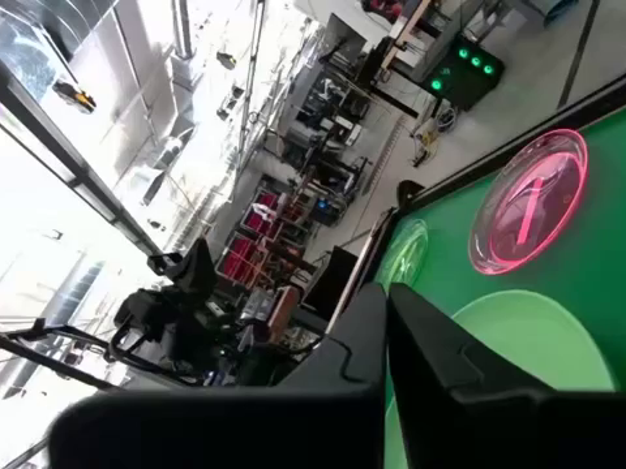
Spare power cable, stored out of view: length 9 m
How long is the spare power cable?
9 m

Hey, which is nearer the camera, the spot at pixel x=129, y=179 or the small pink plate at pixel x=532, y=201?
small pink plate at pixel x=532, y=201

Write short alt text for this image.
Tilted wrist-camera view of a tabletop with colored plates, with a cluttered lab behind it.

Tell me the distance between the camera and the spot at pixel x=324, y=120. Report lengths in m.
4.62

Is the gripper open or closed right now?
It looks closed, with the two dark fingers meeting.

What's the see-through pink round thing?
It's a clear pink plate.

